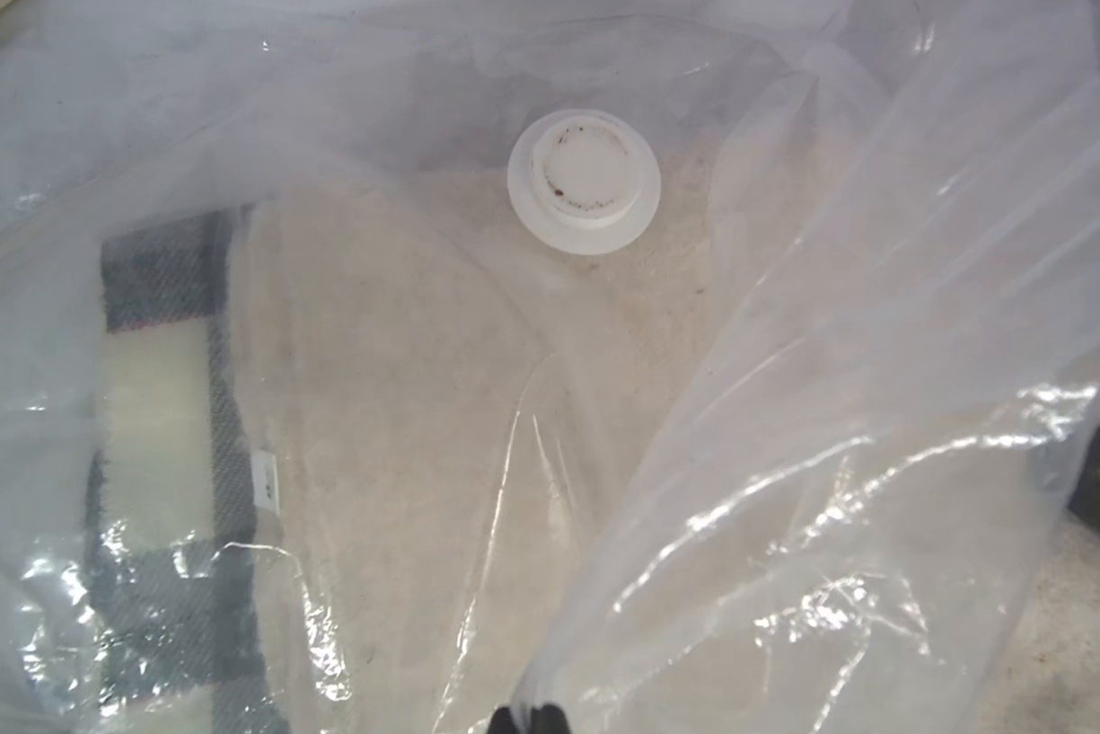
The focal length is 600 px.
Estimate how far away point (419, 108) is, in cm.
29.9
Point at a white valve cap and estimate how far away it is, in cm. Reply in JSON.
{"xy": [585, 172], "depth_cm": 25.5}
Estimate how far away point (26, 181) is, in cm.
27.9
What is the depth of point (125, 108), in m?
0.287
